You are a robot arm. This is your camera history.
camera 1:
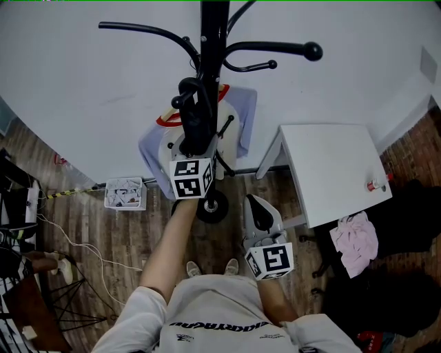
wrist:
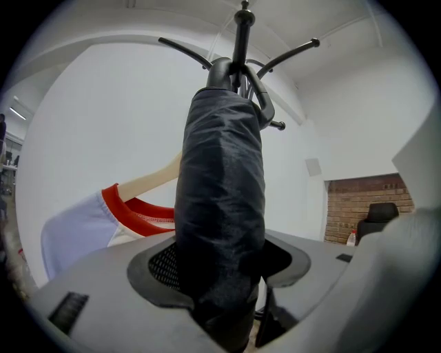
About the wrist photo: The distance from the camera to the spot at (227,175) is 65 mm.
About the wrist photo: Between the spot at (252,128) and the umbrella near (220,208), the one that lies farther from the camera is the spot at (252,128).
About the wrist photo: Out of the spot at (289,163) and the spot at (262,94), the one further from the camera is the spot at (289,163).
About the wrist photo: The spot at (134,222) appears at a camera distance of 97 mm.
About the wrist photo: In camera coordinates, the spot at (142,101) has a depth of 340 mm.
